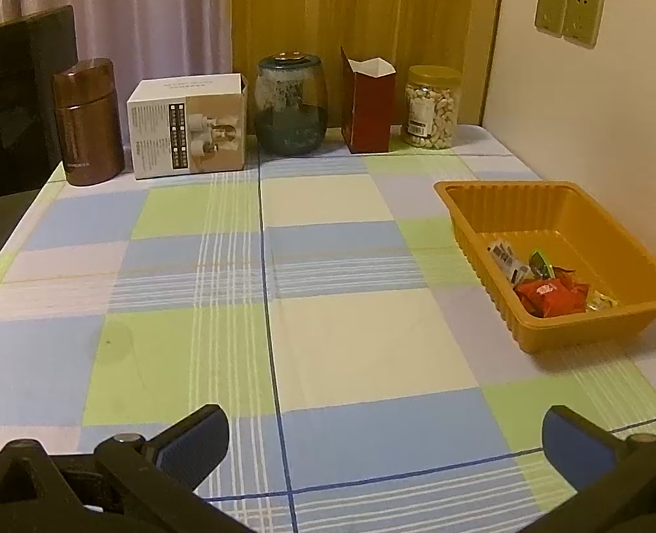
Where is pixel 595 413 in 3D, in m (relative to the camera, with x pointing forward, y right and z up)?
(0.366, 0.235, -0.129)

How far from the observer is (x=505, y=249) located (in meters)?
0.501

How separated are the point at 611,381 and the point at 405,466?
22.6 cm

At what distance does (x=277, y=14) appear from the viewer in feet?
2.549

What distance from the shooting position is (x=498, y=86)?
87.6cm

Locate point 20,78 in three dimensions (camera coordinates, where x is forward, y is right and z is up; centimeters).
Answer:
(80.4, -65.0, 39.4)

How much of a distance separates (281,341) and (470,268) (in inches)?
9.45

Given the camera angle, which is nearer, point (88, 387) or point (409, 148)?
point (88, 387)

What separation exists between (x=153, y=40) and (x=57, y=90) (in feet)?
3.250

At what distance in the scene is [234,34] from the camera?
2.574 feet

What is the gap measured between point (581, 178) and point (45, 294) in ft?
2.486

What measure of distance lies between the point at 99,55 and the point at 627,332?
1.726m

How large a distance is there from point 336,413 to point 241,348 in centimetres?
12.0

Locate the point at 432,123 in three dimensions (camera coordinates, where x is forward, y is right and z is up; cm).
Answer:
(81.6, 17.9, 25.5)

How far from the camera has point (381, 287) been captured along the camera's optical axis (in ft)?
1.713

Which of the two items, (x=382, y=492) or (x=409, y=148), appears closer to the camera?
(x=382, y=492)

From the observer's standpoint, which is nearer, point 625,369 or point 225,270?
point 625,369

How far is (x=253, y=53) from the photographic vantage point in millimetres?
812

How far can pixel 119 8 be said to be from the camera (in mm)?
1390

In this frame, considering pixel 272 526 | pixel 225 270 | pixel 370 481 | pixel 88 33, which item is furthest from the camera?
pixel 88 33

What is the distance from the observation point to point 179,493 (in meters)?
0.074

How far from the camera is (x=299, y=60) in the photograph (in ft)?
2.432

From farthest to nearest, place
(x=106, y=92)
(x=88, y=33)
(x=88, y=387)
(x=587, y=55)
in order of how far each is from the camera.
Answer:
(x=88, y=33) → (x=106, y=92) → (x=587, y=55) → (x=88, y=387)
